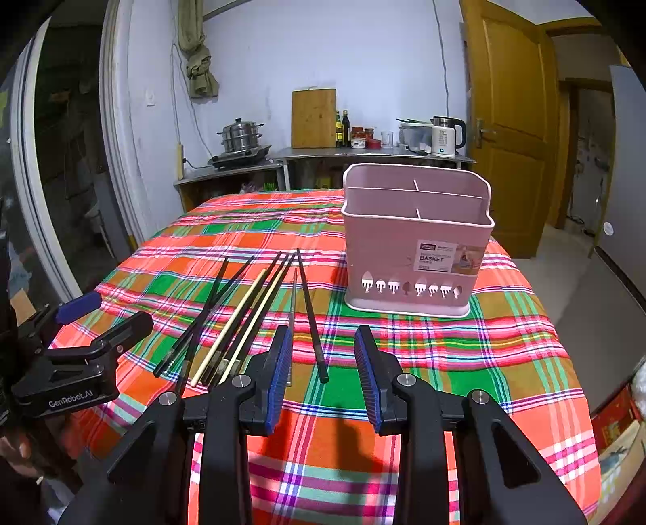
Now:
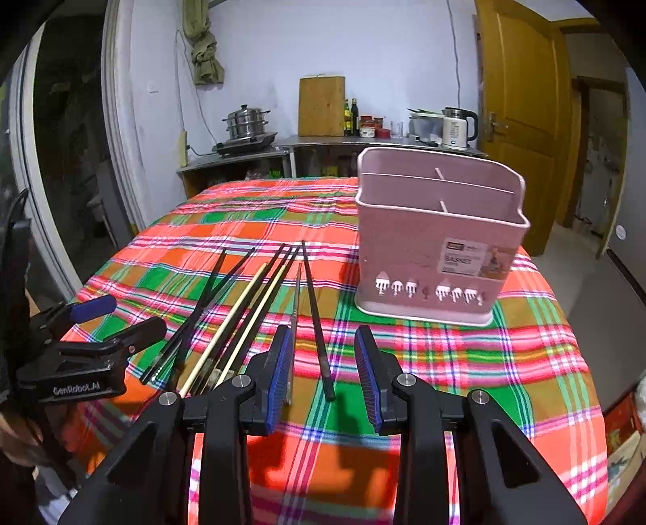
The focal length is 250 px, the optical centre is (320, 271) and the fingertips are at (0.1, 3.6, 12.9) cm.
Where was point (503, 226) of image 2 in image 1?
[471, 228]
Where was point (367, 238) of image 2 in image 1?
[352, 243]
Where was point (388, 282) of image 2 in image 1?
[372, 282]
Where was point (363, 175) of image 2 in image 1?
[348, 189]
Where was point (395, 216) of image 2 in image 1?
[375, 223]
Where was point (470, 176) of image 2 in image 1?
[444, 185]
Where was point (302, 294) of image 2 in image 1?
[298, 295]
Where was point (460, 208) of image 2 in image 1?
[433, 214]
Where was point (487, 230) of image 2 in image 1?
[457, 232]
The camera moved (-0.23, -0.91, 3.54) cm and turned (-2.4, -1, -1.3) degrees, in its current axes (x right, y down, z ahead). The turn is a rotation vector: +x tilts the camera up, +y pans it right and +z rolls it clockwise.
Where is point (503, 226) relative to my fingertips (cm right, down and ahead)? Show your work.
In image 1: (471, 228)
Lens distortion: too large to triangulate
Estimated depth ≈ 14.5 cm
Right of the camera ≈ 13.5 cm
Down from the camera ≈ -3.3 cm
Offset = (right, down, depth) − fingertips = (13.5, -3.3, 14.5) − (0.1, 3.6, 12.9) = (13.4, -6.9, 1.6) cm
Between the fingers? no
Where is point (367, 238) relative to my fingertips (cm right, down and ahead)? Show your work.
In image 1: (352, 243)
Lens distortion: small
With the camera's turn undone = (352, 243) rotated by (2.4, 1, 1.3) degrees = (357, 233)
Parallax in x = 357 − 367 = -10 px
Pixels from centre = 357 − 320 = 37 px
Depth = (focal length × move right − pixels from centre × move ahead) ÷ parallax = (250 × (-0.23) − 37 × 3.54) ÷ (-10) = (-57.5 − 130.98) ÷ (-10) = -188.48 ÷ (-10) = 18.8 cm
Right of the camera = (x − centre x) × depth ÷ focal length = (367 − 320) × 18.8 ÷ 250 = 3.5 cm
Down from the camera = (y − centre y) × depth ÷ focal length = (238 − 271) × 18.8 ÷ 250 = -2.5 cm
Offset = (right, down, depth) − fingertips = (3.5, -2.5, 18.8) − (0.1, 3.6, 12.9) = (3.4, -6.1, 5.9) cm
Between the fingers? no
